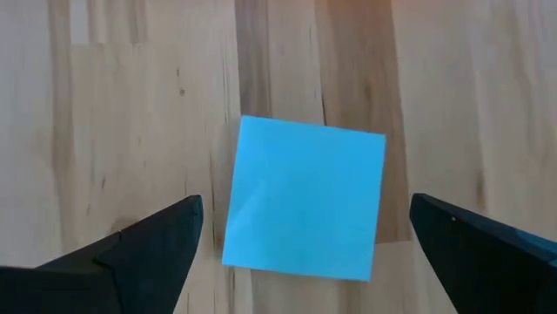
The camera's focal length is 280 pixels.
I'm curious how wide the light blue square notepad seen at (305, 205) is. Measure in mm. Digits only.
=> 75
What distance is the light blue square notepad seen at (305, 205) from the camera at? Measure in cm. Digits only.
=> 13.8
